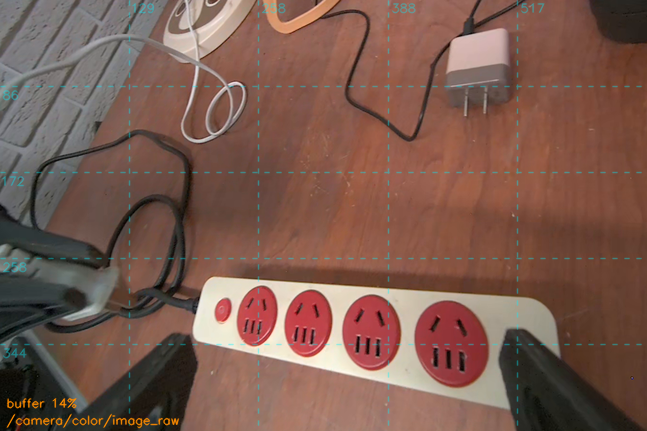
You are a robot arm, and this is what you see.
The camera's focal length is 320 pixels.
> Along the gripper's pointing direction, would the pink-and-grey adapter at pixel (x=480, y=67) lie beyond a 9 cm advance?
yes
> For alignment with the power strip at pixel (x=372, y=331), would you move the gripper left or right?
right
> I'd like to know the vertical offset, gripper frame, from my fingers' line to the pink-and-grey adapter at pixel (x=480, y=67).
up: 4.8 cm
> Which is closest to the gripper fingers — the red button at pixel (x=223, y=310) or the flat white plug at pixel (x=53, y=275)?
the flat white plug
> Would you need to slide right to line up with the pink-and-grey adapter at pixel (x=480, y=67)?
yes
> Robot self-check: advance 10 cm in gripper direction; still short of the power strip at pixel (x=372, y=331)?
no
